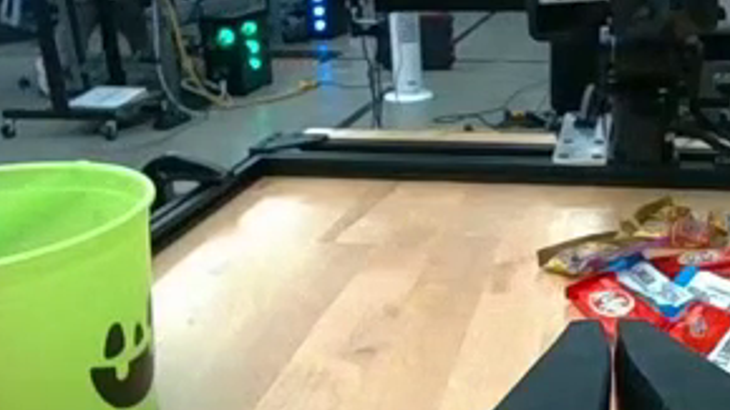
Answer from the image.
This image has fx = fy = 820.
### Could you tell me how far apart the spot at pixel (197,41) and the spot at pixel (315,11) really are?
roughly 2.7 ft

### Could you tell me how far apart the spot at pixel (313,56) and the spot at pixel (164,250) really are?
roughly 16.3 ft

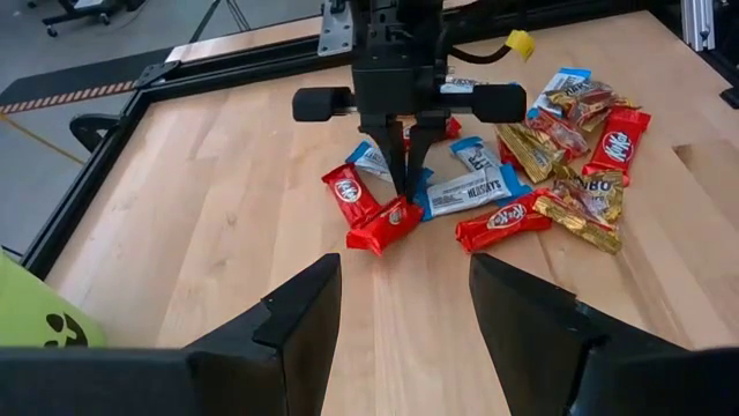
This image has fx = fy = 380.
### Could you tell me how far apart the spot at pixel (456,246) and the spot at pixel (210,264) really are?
roughly 0.8 ft

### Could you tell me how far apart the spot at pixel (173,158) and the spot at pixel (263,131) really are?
roughly 0.4 ft

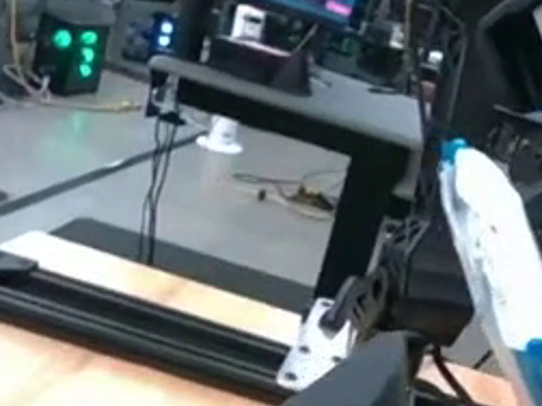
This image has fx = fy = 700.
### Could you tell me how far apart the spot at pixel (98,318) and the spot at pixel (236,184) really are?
roughly 11.6 ft

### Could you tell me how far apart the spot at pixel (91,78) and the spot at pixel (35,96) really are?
roughly 1.3 ft

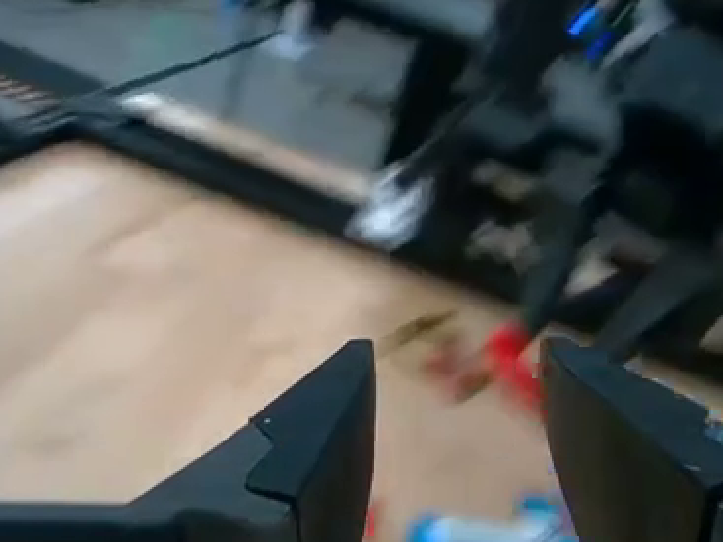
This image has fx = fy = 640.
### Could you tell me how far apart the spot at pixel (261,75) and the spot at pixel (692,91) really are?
roughly 12.8 ft

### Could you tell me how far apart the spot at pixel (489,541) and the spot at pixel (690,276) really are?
roughly 0.6 ft

